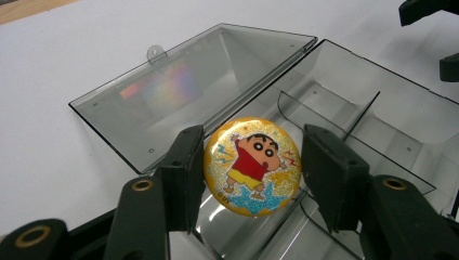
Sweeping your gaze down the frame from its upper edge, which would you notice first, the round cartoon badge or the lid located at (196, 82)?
the lid
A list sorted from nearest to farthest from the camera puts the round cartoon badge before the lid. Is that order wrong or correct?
correct
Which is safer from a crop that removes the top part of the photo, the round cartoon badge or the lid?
the round cartoon badge
